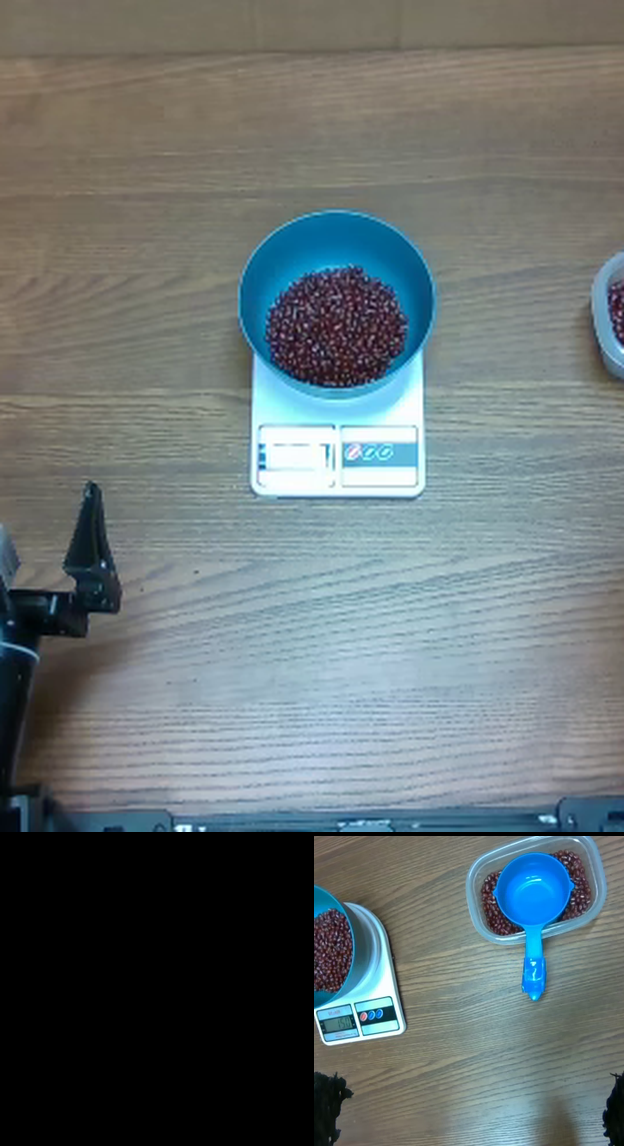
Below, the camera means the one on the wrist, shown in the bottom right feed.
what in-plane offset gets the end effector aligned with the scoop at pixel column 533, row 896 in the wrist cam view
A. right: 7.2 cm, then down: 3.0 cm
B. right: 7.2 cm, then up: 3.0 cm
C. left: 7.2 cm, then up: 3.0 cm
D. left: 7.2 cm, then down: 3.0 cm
B
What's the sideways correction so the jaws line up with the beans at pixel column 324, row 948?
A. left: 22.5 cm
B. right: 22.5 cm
A
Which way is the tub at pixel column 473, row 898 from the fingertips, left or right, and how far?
left: 0.6 cm
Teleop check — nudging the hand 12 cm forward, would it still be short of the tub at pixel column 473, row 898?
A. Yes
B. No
A
